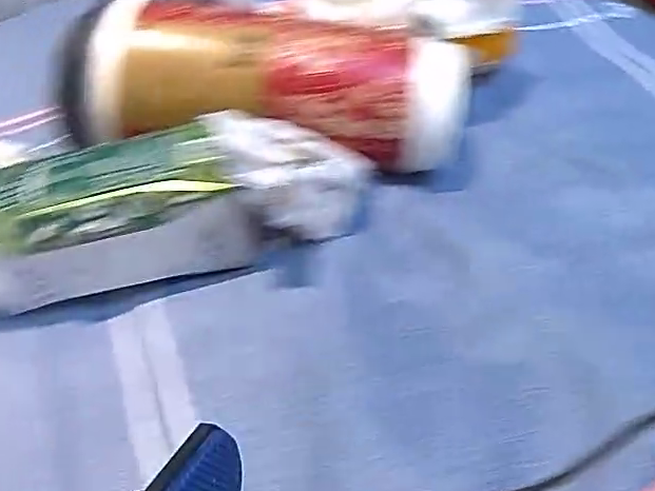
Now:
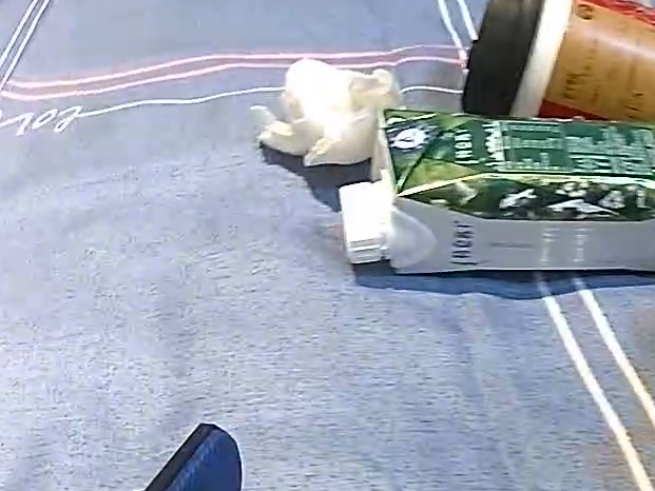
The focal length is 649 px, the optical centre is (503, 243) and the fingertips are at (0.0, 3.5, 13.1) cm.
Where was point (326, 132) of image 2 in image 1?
out of view
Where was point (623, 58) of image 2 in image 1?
[172, 65]
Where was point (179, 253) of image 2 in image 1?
out of view
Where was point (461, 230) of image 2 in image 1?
[24, 268]
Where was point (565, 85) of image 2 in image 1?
[138, 106]
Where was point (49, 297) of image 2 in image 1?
out of view
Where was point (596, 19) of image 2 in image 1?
[154, 34]
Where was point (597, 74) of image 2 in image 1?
[157, 87]
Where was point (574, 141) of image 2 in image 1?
[98, 164]
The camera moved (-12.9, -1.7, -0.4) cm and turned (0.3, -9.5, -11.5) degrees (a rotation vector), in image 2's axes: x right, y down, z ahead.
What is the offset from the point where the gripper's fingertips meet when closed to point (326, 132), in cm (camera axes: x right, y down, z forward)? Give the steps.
In image 1: out of view, so can't triangulate
Estimated depth: about 23.7 cm
Right of the camera: about -6.7 cm
Down from the camera: about -4.2 cm
Offset = (right, down, depth) - fingertips = (-6.7, -4.2, 23.7) - (0.0, 3.5, 13.1) = (-6.7, -7.7, 10.6) cm
Between the fingers? no
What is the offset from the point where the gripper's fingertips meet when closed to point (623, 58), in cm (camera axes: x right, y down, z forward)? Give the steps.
In image 1: (172, 65)
Lens distortion: too large to triangulate
Estimated depth: about 26.1 cm
Right of the camera: about 5.0 cm
Down from the camera: about -7.8 cm
Offset = (right, down, depth) - fingertips = (5.0, -7.8, 26.1) - (0.0, 3.5, 13.1) = (5.0, -11.3, 13.0) cm
Between the fingers? no
